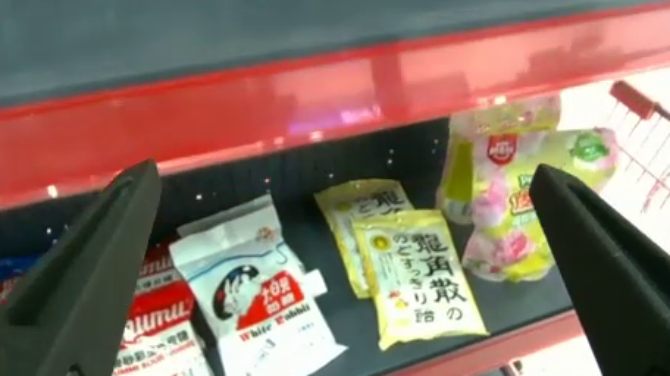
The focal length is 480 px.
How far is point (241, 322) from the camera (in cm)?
54.1
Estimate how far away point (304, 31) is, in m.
0.230
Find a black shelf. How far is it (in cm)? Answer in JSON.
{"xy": [284, 97], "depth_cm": 22.1}
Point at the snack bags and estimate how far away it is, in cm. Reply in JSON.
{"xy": [416, 281], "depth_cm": 59.9}
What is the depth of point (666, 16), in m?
0.269
